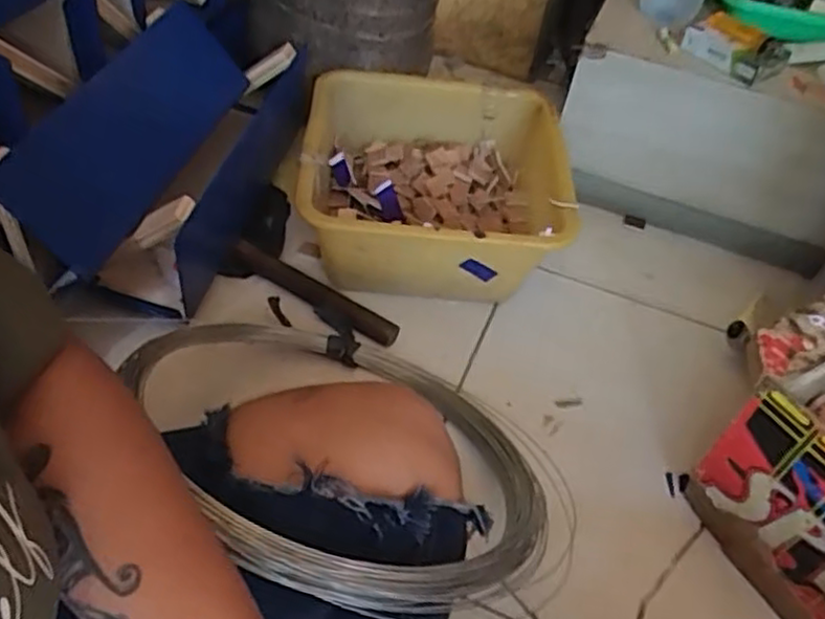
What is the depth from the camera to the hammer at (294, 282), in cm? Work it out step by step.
Edges: (228, 249), (398, 335)
True size across the line of sight ≈ 20.5 cm
Size in the image = √((398 - 228)² + (335 - 249)²) = 191 px
Focal length ≈ 730 px
Depth = focal length × true size / size in the image = 730 × 20.5 / 191 = 78.4 cm
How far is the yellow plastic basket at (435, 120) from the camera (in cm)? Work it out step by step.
Edges: (294, 186), (574, 186)
True size across the line of sight ≈ 30.7 cm
Size in the image = 574 - 294 = 280 px
Depth = focal length × true size / size in the image = 730 × 30.7 / 280 = 80.0 cm
